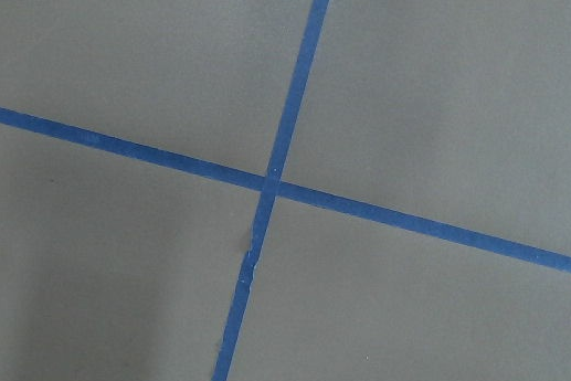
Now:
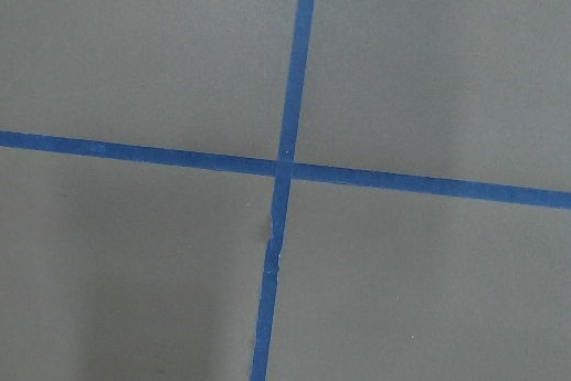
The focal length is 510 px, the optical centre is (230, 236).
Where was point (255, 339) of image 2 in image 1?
[221, 343]
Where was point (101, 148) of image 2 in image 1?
[95, 139]
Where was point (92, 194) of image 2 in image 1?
[80, 183]
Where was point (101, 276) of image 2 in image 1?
[78, 264]
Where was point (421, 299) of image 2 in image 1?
[379, 324]
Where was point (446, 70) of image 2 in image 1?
[431, 116]
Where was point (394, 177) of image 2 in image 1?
[371, 208]
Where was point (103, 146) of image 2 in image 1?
[97, 137]
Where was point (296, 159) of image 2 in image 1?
[283, 178]
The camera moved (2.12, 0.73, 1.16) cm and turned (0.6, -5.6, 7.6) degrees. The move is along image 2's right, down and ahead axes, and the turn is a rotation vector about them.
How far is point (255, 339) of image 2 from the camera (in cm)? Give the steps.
In image 1: (221, 343)
Lens distortion: small
Corrected for the turn = (221, 343) rotated by (-0.6, 5.6, -7.6) degrees = (286, 346)
Shift in x = 286 - 255 = 31 px
Pixels from centre = 286 - 230 = 56 px
Depth = (focal length * move right - pixels from centre * move ahead) / shift = (510 * 2.12 - 56 * 1.16) / 31 = (1081.2 - 64.96) / 31 = 1016.24 / 31 = 32.8 cm
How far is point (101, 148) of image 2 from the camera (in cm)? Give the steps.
In image 1: (95, 139)
Lens distortion: small
Corrected for the turn = (95, 139) rotated by (-0.6, 5.6, -7.6) degrees = (136, 162)
Shift in x = 136 - 101 = 35 px
Pixels from centre = 136 - 230 = -94 px
Depth = (focal length * move right - pixels from centre * move ahead) / shift = (510 * 2.12 - (-94) * 1.16) / 35 = (1081.2 - (-109.04)) / 35 = 1190.24 / 35 = 34.0 cm
